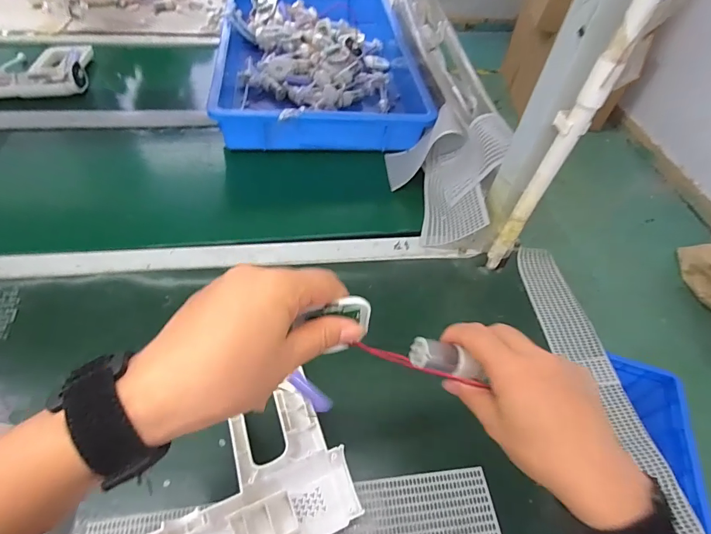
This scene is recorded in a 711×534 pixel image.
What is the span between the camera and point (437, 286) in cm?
56.0

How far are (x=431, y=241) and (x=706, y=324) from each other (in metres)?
1.427

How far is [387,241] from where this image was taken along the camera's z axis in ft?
1.953

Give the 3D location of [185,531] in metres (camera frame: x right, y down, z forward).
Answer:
(-0.152, 0.235, 0.356)

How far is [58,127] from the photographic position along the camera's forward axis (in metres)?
0.675

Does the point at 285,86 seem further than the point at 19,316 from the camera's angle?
Yes

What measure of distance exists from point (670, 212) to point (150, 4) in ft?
7.004

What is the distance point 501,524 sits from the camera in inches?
15.66

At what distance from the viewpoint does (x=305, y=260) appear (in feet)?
1.811

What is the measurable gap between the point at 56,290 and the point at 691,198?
2.361m

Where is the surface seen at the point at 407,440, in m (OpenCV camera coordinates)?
(0.055, 0.186, 0.436)

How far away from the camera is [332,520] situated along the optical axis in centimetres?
37.8

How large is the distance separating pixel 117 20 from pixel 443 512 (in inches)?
50.70

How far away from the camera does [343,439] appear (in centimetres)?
42.5

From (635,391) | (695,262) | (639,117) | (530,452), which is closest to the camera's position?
(530,452)

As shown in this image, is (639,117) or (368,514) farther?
(639,117)

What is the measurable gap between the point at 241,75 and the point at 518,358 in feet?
2.546

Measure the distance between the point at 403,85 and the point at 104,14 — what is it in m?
0.792

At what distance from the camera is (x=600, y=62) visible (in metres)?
0.379

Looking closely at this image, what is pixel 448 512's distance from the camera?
40.2 cm

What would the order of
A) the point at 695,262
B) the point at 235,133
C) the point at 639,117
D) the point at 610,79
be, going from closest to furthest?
the point at 610,79, the point at 235,133, the point at 695,262, the point at 639,117

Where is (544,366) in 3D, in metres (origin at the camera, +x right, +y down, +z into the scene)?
(0.123, 0.065, 0.268)

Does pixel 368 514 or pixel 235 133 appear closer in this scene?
pixel 368 514
